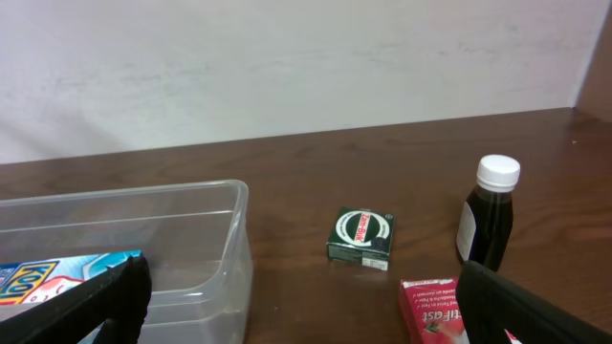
**Question:** I'd like the distance from the camera to the spot at (511,271). Measure in centimetres. Tell me briefly.
**Answer:** Close to 28.9 centimetres.

**Question:** Find the distance between the spot at (205,143) and the camera. Measure in centimetres. Answer in a sentence.
**Answer:** I'd say 61.4 centimetres.

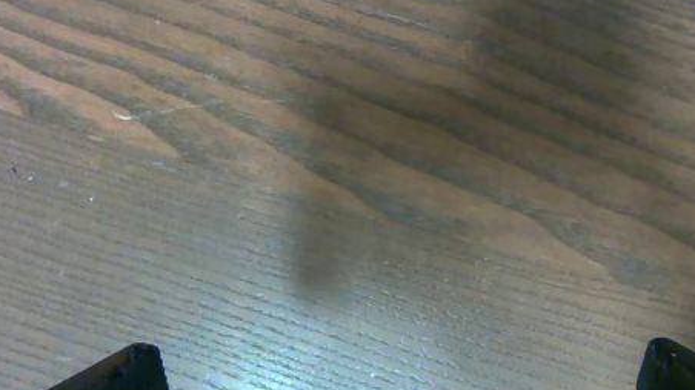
**Question:** I'd like the distance from the camera to the spot at (51,343). Measure in centimetres. Tell me briefly.
**Answer:** Close to 18.9 centimetres.

**Question:** Find the distance between the spot at (425,137) and the camera. Measure in centimetres. Answer in a sentence.
**Answer:** I'd say 18.0 centimetres.

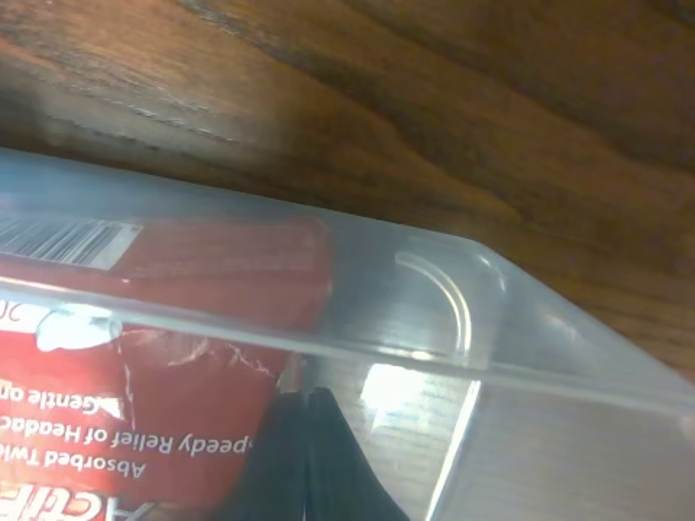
**Question:** I'd like the distance from the camera to the spot at (223,148). Measure in centimetres. Tell me briefly.
**Answer:** Close to 9.7 centimetres.

**Question:** Find the distance between the spot at (7,151) and the camera. Measure in centimetres. Answer in a sentence.
**Answer:** I'd say 9.2 centimetres.

